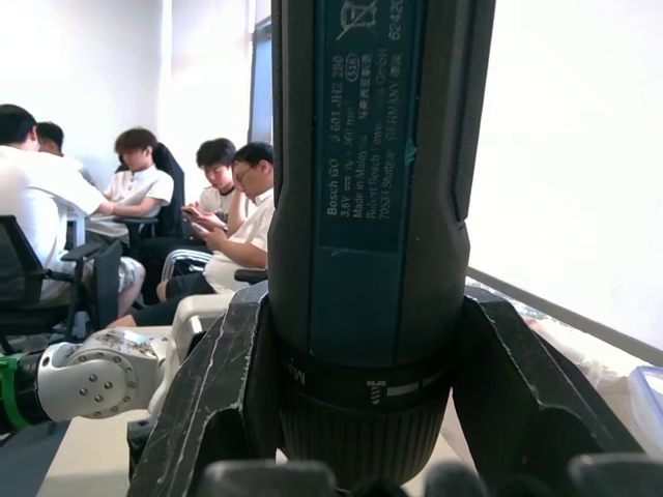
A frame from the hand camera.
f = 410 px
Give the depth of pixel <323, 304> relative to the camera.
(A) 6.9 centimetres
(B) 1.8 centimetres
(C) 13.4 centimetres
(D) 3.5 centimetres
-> (A) 6.9 centimetres
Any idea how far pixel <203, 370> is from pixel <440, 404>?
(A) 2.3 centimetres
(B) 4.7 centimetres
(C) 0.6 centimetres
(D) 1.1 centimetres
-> (B) 4.7 centimetres
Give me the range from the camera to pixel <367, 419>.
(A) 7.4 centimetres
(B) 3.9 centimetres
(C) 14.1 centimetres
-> (A) 7.4 centimetres
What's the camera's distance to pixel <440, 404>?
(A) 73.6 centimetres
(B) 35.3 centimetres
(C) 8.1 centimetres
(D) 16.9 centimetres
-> (C) 8.1 centimetres
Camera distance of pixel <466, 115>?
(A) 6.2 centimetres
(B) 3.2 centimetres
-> (A) 6.2 centimetres
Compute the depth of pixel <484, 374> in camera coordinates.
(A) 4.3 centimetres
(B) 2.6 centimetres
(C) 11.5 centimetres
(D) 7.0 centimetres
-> (D) 7.0 centimetres
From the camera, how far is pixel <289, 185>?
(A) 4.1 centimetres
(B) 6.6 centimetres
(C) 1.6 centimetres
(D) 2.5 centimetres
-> (B) 6.6 centimetres
